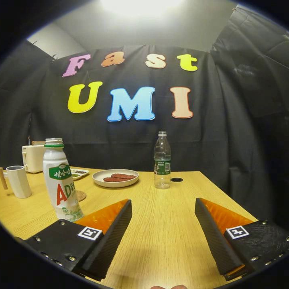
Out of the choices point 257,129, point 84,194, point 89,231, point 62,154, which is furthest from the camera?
point 257,129

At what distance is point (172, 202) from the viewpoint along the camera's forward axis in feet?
1.03

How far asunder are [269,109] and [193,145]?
0.59 meters

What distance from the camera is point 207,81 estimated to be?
87.0 cm

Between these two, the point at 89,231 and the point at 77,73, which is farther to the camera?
the point at 77,73

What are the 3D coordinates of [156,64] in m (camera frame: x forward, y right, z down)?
(0.931, 0.066, -0.790)

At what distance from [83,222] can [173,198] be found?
0.999 ft

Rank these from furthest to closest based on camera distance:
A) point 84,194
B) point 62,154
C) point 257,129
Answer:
point 257,129 → point 84,194 → point 62,154

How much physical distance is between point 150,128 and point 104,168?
0.46 meters

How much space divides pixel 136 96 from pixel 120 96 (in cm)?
13.1

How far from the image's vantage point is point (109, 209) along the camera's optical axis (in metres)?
0.12

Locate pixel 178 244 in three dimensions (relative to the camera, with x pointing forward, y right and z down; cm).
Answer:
(14.6, 4.5, 18.3)

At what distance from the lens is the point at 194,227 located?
187mm

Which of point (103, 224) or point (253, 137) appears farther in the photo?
point (253, 137)

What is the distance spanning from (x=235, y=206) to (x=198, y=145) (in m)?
0.69

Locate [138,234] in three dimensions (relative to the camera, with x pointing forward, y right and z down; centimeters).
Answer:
(18.3, -1.8, 18.3)

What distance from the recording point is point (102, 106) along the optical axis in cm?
92.5

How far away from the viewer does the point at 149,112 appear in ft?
2.98

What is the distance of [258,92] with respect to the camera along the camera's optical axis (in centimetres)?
50.5

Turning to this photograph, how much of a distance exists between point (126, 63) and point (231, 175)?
1307mm

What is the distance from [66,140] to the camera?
924 millimetres

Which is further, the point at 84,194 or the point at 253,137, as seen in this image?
the point at 253,137

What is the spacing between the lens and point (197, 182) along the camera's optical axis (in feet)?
1.56
